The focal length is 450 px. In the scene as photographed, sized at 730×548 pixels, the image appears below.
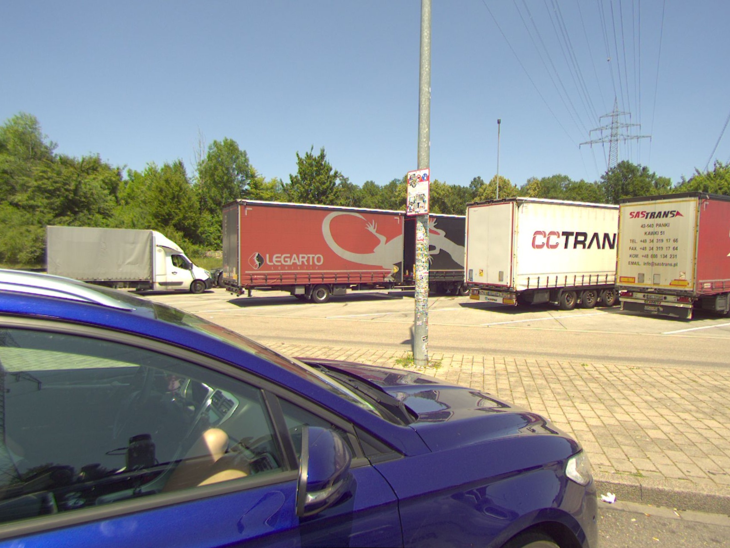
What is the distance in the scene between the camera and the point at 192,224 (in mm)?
37875

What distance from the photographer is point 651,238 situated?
50.1 feet

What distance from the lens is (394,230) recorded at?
2089cm

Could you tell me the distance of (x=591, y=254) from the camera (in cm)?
1813

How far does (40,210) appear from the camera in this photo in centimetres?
3523

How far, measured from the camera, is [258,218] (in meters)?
17.6

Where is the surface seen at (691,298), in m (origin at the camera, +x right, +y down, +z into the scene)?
(12.33, 0.88, 16.99)

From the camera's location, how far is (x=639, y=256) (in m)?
15.7

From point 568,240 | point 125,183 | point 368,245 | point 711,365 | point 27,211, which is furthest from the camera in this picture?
point 125,183

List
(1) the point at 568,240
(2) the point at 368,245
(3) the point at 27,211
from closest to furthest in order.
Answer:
(1) the point at 568,240, (2) the point at 368,245, (3) the point at 27,211

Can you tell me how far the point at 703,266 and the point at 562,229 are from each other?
178 inches

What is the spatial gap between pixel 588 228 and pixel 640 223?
8.15ft

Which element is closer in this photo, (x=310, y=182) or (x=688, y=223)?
(x=688, y=223)

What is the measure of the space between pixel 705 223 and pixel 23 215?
140ft

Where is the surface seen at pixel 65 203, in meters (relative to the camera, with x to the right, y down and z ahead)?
(-24.45, -5.48, 36.49)

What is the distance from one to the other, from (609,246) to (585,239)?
1610 millimetres

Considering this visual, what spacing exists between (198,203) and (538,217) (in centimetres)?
3687

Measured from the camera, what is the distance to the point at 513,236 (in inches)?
627

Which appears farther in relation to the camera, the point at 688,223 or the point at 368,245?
the point at 368,245

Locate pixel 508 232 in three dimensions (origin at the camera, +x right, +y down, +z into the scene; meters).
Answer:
(4.96, -1.39, 15.59)

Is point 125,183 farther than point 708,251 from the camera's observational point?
Yes

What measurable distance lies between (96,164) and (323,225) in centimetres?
3757

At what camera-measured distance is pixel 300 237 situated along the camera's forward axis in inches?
731
